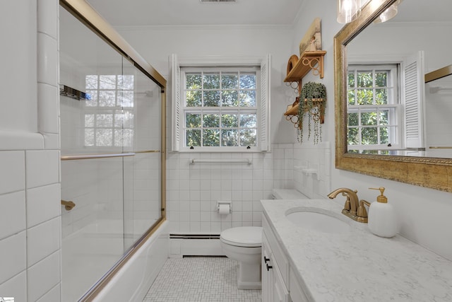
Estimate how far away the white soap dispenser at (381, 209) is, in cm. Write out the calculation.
Edge pixels: (383, 187), (382, 237)
Actual span ≈ 20.4 cm
Apparent span = sqrt((383 - 382)^2 + (237 - 187)^2) = 50 px
Focal length ≈ 210 px
Distance from the camera = focal length * actual span / apparent span = 210 * 20.4 / 50 = 85.7 cm
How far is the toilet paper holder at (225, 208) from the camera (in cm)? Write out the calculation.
Edge pixels: (216, 208), (231, 208)
Actual span ≈ 16.8 cm
Apparent span = 231 - 216 = 15 px
Distance from the camera = focal length * actual span / apparent span = 210 * 16.8 / 15 = 235.2 cm
